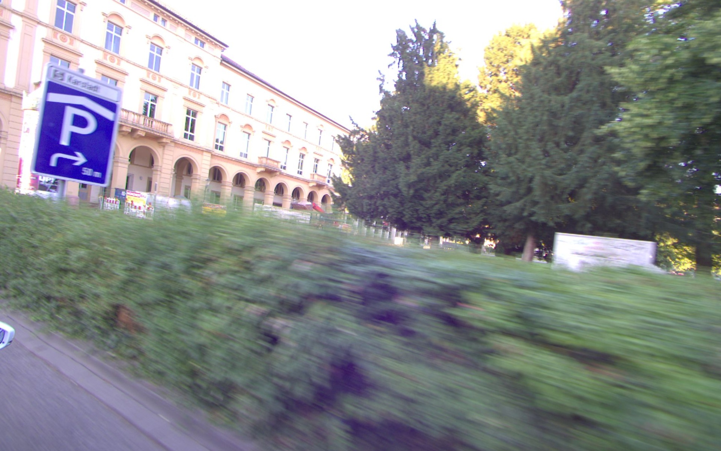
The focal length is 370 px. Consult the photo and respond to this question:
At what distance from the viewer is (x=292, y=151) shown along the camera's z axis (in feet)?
158

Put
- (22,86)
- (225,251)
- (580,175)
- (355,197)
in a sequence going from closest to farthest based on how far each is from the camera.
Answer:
(225,251) < (580,175) < (355,197) < (22,86)

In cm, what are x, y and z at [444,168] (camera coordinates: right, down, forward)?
(407, -320, 1825)

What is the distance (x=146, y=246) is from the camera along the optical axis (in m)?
3.13

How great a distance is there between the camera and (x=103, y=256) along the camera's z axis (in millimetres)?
3302

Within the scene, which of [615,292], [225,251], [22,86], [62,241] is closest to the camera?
[615,292]

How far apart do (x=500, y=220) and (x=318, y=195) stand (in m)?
37.1

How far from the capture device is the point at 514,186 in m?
16.0

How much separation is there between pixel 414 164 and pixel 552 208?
609 cm

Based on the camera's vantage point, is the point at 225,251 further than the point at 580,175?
No

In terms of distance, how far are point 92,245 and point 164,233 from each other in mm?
701

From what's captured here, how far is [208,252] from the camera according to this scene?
270cm

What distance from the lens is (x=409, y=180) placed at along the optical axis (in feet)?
57.8

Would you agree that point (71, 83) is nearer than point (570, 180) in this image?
Yes

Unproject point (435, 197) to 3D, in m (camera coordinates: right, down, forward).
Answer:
(3.60, -1.80, 18.08)

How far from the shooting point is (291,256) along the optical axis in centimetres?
234

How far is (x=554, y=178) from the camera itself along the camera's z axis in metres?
14.1

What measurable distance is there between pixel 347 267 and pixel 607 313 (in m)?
1.41

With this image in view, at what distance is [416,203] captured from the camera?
734 inches

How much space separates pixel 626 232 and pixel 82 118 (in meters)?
19.9

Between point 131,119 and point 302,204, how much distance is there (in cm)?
1908

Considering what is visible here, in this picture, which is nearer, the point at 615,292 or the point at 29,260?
the point at 615,292

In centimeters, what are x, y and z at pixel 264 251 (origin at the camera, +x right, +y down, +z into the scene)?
(-68, 11, 256)
